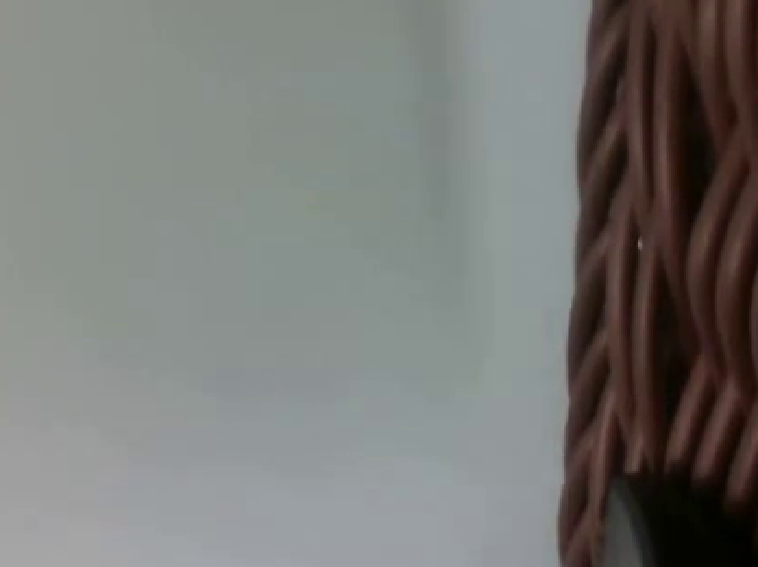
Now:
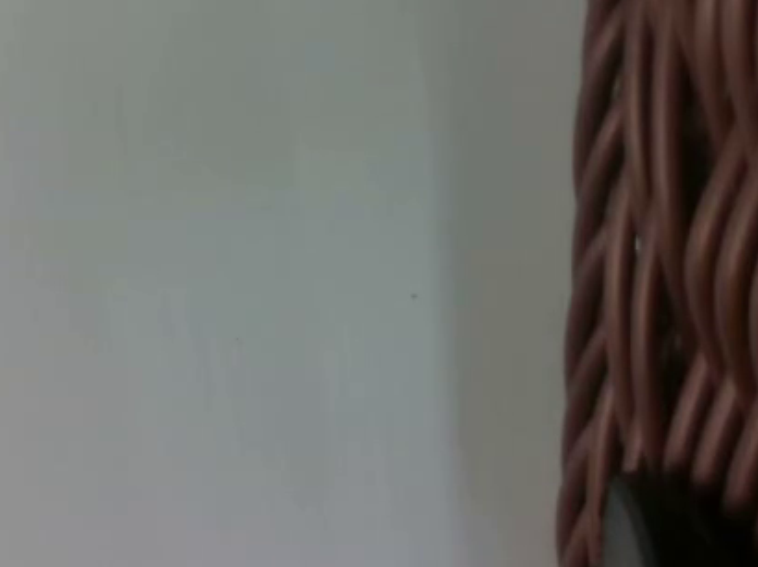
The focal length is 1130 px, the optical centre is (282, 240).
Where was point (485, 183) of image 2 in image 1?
[432, 400]
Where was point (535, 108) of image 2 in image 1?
[466, 344]
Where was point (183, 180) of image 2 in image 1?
[219, 420]
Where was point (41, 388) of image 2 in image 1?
[127, 566]
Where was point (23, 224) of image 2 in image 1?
[113, 461]
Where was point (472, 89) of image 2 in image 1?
[419, 338]
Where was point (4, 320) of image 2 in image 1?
[102, 524]
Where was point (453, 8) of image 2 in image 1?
[403, 286]
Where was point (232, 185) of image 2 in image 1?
[252, 420]
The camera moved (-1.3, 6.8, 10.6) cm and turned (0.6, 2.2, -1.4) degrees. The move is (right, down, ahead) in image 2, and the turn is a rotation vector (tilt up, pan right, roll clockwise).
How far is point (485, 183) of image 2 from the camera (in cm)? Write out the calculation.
Same point in image 1: (432, 400)
Lens distortion: small
Without the rotation = (432, 400) rotated by (-0.6, -2.2, 1.4) degrees = (384, 414)
Shift in y = 414 - 183 = 231 px
Pixels from centre = 414 - 240 = 174 px
Depth = (focal length · move down - pixels from centre · move ahead) / shift = (1130 · 6.8 - 174 · 10.6) / 231 = (7684 - 1844.4) / 231 = 5839.6 / 231 = 25.3 cm
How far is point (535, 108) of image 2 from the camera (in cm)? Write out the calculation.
Same point in image 1: (466, 344)
Lens distortion: small
Without the rotation = (466, 344) rotated by (-0.6, -2.2, 1.4) degrees = (419, 359)
Shift in y = 359 - 108 = 251 px
Pixels from centre = 359 - 240 = 119 px
Depth = (focal length · move down - pixels from centre · move ahead) / shift = (1130 · 6.8 - 119 · 10.6) / 251 = (7684 - 1261.4) / 251 = 6422.6 / 251 = 25.6 cm
